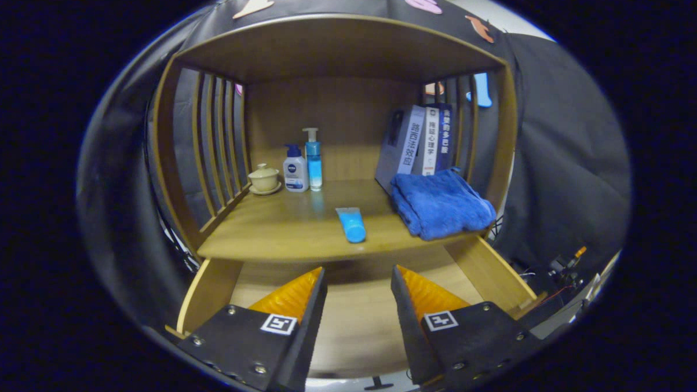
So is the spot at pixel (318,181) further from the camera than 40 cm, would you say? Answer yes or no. yes
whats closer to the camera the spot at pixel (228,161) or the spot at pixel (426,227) the spot at pixel (426,227)
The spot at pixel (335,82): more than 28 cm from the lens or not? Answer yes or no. yes
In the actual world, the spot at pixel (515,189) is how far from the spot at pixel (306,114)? approx. 117.7 cm
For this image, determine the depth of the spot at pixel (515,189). approx. 80.5 cm
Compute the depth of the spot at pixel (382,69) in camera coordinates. approx. 39.0 cm
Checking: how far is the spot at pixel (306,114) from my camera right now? approx. 49.7 cm
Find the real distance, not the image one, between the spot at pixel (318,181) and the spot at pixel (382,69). approx. 39.8 cm
